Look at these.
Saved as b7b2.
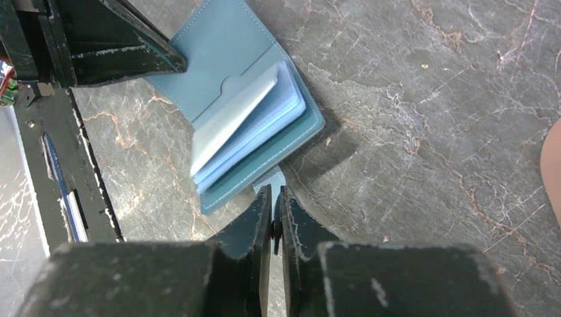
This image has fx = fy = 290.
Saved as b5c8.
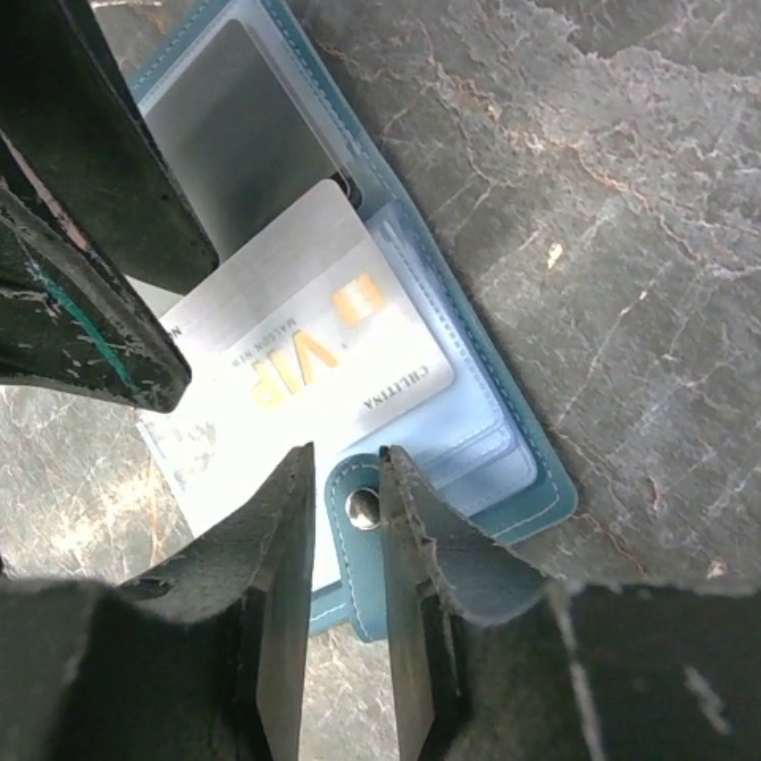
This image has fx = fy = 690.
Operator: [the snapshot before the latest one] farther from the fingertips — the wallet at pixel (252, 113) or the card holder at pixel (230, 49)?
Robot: The card holder.
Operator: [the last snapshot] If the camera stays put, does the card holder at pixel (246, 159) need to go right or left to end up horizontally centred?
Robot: Right.
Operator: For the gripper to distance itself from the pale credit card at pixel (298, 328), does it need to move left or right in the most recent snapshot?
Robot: Right.
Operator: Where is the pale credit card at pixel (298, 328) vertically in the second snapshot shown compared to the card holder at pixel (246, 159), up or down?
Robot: Down.
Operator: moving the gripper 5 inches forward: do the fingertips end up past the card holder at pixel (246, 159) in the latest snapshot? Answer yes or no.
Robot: Yes.
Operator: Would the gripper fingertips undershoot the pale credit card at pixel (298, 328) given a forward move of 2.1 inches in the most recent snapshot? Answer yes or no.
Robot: No.
